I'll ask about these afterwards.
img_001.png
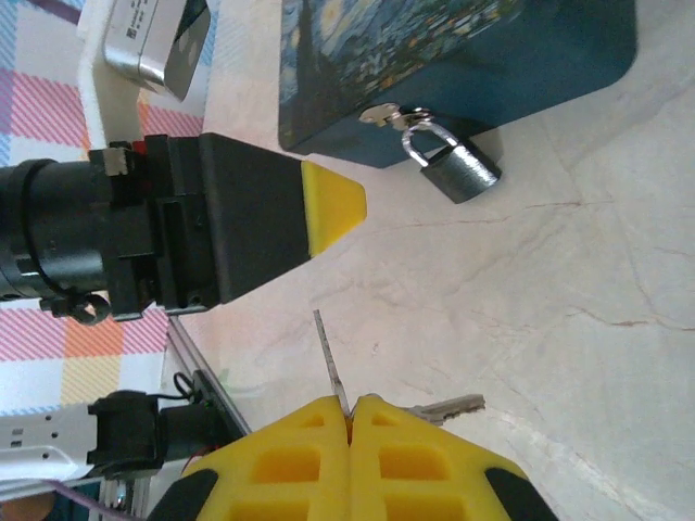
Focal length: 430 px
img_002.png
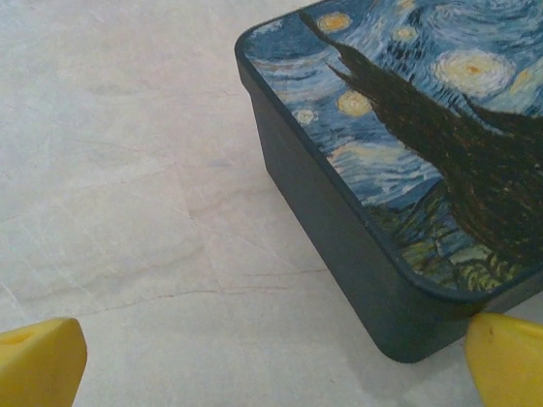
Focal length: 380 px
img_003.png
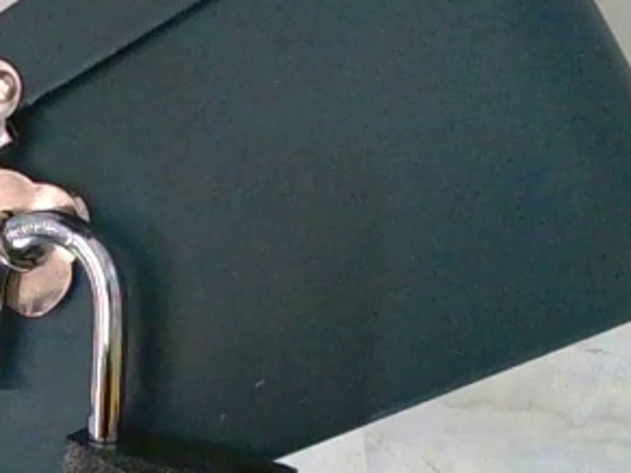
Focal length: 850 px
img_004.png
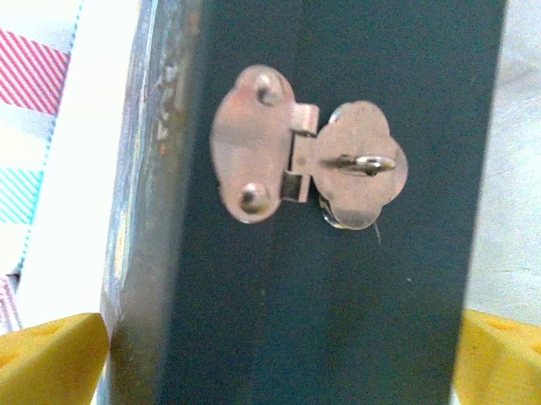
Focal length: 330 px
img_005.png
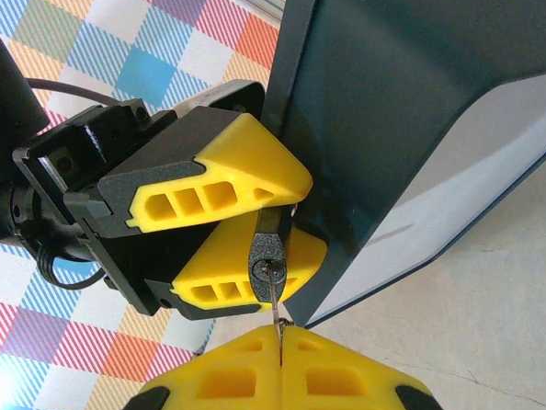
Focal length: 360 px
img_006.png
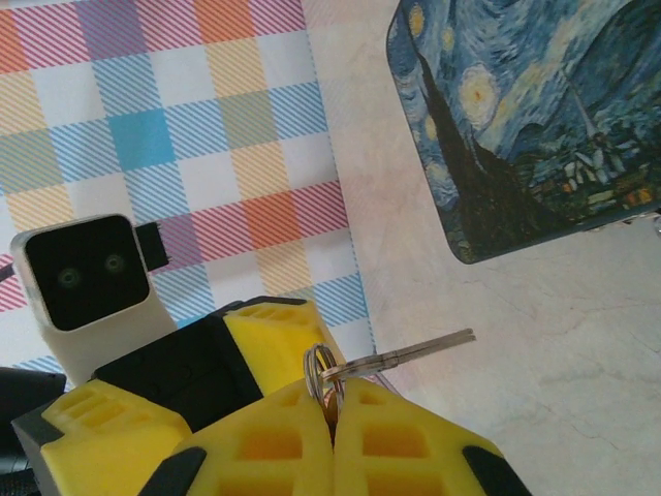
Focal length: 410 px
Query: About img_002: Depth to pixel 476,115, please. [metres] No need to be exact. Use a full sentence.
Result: The distance between the lens and pixel 476,115 is 0.11 m.
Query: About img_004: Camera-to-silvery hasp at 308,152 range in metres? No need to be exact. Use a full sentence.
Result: In camera coordinates, the silvery hasp at 308,152 has a depth of 0.06 m.
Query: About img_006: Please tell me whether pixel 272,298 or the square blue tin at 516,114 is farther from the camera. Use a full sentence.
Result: Of the two, pixel 272,298 and the square blue tin at 516,114, the farther is pixel 272,298.
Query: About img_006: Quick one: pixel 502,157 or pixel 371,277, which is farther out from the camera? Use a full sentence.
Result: Comparing how far pixel 371,277 and pixel 502,157 are from the camera, the farther is pixel 371,277.
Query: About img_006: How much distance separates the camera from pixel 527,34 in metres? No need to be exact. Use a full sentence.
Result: Along the camera's viewing axis, pixel 527,34 is 0.12 m out.
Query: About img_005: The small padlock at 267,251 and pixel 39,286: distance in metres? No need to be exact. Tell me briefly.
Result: Straight-line distance, the small padlock at 267,251 to pixel 39,286: 0.70 m.
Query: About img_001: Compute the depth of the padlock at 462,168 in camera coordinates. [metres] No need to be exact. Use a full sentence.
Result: The estimated depth of the padlock at 462,168 from the camera is 0.21 m.
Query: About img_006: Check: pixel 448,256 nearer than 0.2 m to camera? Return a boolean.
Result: false
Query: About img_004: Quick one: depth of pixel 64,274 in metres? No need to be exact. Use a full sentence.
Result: Judging by eye, pixel 64,274 is 0.37 m from the camera.
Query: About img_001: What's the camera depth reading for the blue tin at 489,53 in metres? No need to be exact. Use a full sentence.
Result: The z-distance from the camera to the blue tin at 489,53 is 0.15 m.
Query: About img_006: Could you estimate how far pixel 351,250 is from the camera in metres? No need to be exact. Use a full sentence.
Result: Along the camera's viewing axis, pixel 351,250 is 0.75 m out.
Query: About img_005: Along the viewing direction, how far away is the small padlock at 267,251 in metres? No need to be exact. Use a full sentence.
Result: The small padlock at 267,251 sits 0.12 m from the camera.
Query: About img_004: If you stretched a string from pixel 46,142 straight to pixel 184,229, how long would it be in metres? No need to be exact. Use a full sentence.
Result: The distance separating pixel 46,142 and pixel 184,229 is roughly 0.53 m.
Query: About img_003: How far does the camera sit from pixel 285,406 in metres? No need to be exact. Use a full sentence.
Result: The picture puts pixel 285,406 at a depth of 0.11 m.
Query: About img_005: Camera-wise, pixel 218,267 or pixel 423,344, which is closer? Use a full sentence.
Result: Between pixel 423,344 and pixel 218,267, the nearer to the camera turns out to be pixel 218,267.
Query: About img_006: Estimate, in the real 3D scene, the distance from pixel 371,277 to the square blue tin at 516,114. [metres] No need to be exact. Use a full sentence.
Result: The distance of pixel 371,277 from the square blue tin at 516,114 is about 0.50 m.
